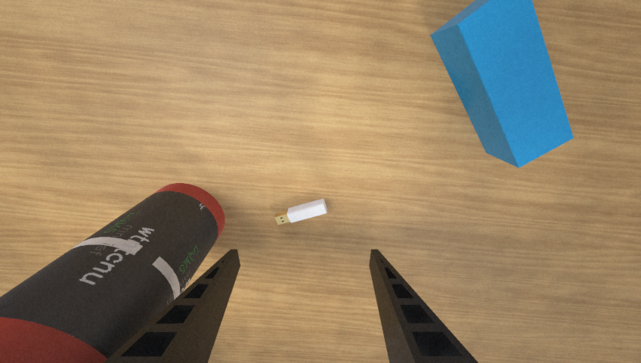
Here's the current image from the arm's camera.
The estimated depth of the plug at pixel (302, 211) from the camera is 186 mm.
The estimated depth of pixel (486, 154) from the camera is 175 mm.
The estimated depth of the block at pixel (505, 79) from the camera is 123 mm.
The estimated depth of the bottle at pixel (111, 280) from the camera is 106 mm.
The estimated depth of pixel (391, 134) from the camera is 169 mm.
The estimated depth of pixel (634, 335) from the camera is 263 mm.
